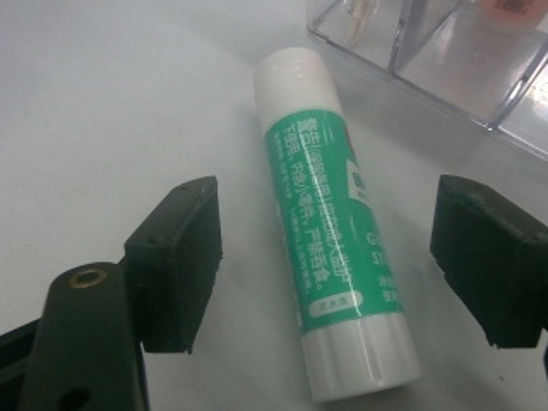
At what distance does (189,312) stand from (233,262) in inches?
1.50

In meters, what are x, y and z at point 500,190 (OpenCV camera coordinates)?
(0.073, -0.005, 0.114)

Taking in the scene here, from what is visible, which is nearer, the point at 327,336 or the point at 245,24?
the point at 327,336

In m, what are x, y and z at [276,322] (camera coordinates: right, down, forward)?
(0.001, 0.032, 0.102)

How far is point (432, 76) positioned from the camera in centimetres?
13.4

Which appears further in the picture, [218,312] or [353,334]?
[218,312]

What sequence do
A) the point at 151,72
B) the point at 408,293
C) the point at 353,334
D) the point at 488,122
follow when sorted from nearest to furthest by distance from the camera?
the point at 353,334, the point at 408,293, the point at 488,122, the point at 151,72

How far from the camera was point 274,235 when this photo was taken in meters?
0.113

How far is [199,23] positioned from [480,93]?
0.383 feet

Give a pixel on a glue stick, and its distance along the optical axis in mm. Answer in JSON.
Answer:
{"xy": [329, 249], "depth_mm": 85}

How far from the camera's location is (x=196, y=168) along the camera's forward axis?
127 mm

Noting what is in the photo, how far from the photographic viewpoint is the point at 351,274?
8.1 centimetres

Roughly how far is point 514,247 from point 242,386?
0.072 meters

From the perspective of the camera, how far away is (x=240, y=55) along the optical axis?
15.0 cm

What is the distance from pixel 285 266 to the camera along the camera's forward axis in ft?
0.357

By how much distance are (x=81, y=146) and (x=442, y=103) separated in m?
0.129

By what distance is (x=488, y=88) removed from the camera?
0.130 meters

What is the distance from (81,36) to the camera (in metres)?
0.161
